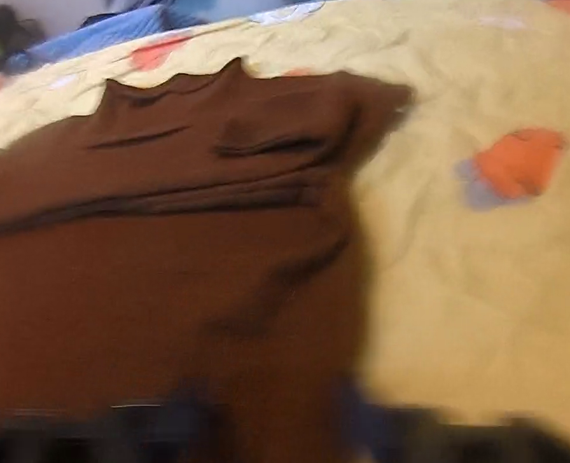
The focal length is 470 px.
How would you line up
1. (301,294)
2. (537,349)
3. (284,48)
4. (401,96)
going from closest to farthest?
1. (537,349)
2. (301,294)
3. (401,96)
4. (284,48)

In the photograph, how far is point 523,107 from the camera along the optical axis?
1.009ft

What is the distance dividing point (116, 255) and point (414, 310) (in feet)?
0.51

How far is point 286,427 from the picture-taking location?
0.490ft

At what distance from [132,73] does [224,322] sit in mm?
483

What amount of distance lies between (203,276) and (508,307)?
135 mm

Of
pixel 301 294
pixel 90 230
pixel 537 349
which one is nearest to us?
pixel 537 349

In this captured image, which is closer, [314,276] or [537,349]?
[537,349]

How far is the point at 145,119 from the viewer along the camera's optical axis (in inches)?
15.37

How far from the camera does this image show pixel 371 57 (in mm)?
431

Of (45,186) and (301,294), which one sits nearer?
(301,294)

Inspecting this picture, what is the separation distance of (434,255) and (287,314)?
0.08 m

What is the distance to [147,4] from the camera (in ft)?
5.98

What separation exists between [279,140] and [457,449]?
222mm

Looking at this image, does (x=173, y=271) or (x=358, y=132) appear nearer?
(x=173, y=271)

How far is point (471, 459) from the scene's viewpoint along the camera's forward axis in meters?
0.07

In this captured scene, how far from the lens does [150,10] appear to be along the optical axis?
3.188ft

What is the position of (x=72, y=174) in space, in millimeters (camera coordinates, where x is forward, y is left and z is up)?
(319, 154, 44)

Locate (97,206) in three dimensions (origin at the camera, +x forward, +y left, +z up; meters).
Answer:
(0.277, 0.116, 0.017)

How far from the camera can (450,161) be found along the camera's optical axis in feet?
0.88

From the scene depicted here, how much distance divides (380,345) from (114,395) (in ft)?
0.35

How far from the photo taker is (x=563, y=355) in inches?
6.17

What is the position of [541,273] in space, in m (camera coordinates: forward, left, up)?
(0.191, -0.115, -0.017)
